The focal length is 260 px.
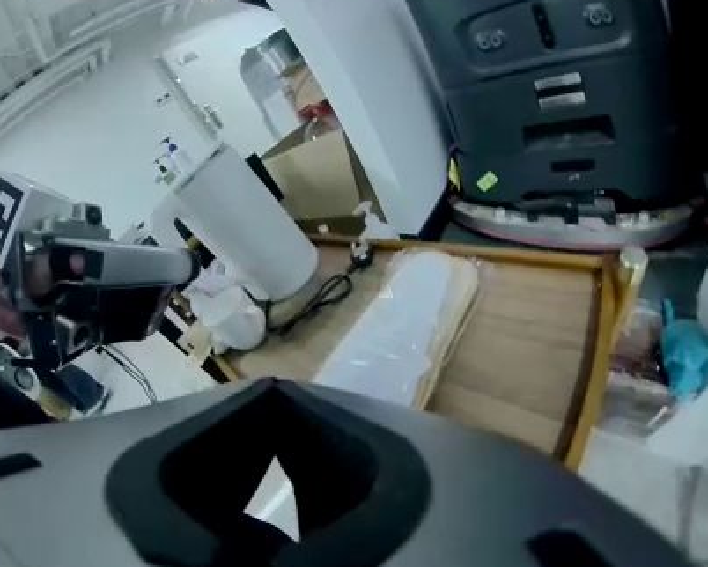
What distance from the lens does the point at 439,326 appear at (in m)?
0.267

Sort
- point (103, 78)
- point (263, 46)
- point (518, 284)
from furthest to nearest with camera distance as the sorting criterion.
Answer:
point (103, 78), point (263, 46), point (518, 284)

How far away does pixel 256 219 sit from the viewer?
370 millimetres

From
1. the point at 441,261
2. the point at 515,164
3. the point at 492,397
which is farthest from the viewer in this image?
the point at 515,164

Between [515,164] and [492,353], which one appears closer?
[492,353]

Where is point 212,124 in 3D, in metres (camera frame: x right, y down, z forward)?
(-1.612, -1.913, 2.519)

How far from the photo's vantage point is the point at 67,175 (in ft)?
5.058

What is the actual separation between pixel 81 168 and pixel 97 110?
68.2cm

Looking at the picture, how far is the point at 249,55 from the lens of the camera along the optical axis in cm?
135.9

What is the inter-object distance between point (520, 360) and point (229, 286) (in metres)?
0.382

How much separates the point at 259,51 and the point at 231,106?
171.6 cm

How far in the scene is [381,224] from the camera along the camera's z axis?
28.29 inches

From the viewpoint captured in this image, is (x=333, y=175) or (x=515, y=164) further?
(x=333, y=175)

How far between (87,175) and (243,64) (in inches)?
79.51

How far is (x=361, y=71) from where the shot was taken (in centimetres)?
55.6

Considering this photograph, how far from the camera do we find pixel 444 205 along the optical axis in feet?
3.045

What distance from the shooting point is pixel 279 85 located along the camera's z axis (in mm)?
1136

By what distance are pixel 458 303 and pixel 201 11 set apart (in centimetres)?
432.1

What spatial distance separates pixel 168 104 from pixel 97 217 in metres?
3.296

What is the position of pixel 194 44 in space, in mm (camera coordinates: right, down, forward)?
(-1774, -2941, 2099)

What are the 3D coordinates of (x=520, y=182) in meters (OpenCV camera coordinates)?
(0.432, -0.240, 0.629)

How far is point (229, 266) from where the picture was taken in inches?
15.62

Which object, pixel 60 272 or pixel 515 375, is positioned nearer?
pixel 60 272
